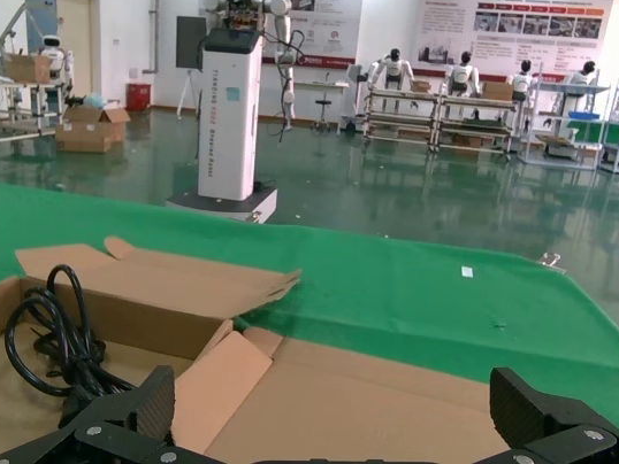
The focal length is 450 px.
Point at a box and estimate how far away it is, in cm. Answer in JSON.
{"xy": [23, 68], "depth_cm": 463.3}
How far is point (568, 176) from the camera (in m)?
5.08
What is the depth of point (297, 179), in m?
4.25
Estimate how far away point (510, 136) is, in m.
5.67
